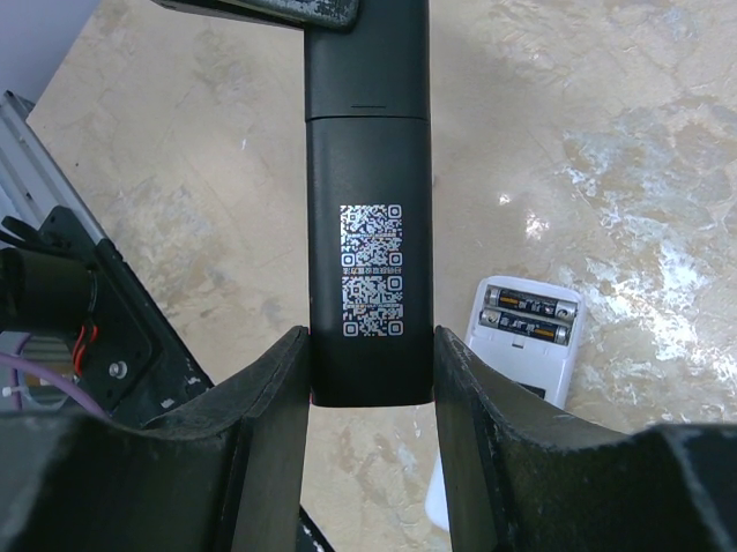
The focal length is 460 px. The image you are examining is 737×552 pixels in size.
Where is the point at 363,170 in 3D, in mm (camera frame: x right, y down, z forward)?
(-1, -31, 136)

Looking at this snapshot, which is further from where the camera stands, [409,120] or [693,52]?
[693,52]

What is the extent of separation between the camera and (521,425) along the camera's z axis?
73 mm

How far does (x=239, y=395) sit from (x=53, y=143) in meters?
0.503

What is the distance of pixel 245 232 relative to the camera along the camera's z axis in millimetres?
334

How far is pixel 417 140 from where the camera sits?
0.138 meters

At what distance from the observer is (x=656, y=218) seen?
22.1cm

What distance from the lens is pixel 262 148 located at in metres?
0.342

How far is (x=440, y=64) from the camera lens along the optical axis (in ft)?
0.947

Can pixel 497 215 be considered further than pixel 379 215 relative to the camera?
Yes

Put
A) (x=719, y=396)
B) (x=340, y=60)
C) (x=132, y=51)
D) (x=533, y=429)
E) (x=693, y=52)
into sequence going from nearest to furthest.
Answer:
1. (x=533, y=429)
2. (x=340, y=60)
3. (x=719, y=396)
4. (x=693, y=52)
5. (x=132, y=51)

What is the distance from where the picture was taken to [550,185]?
247 millimetres

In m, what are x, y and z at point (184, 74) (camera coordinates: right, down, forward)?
(-0.159, -0.174, 0.395)

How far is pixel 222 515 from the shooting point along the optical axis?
0.063 m

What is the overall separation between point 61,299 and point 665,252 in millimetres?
401

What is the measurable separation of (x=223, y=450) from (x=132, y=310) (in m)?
0.341

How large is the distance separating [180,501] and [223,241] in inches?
12.03

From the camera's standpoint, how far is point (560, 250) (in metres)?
0.238

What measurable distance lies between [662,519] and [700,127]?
251mm

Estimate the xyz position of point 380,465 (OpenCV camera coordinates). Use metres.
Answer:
(0.007, 0.110, 0.261)

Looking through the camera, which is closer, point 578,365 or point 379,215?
point 379,215

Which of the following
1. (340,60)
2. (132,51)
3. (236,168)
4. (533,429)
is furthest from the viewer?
(132,51)

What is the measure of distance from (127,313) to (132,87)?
218mm
